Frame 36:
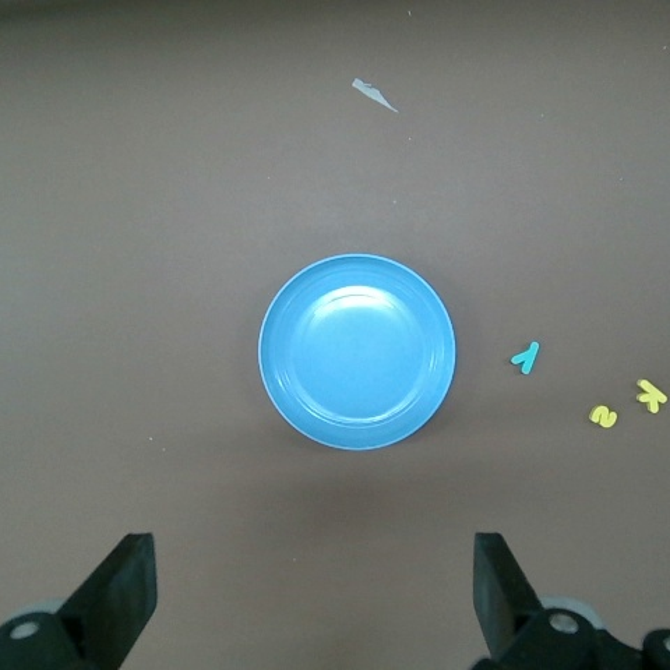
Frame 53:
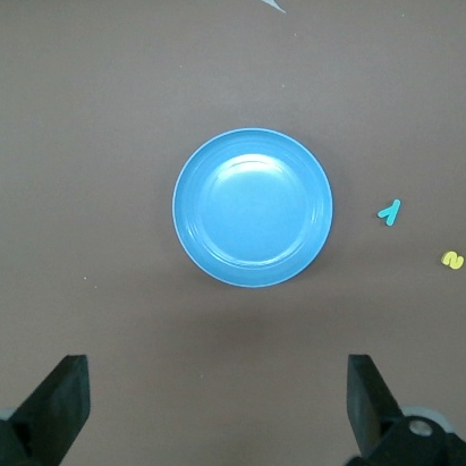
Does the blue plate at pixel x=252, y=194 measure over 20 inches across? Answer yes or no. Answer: no
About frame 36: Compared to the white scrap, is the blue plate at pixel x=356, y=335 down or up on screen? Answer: down
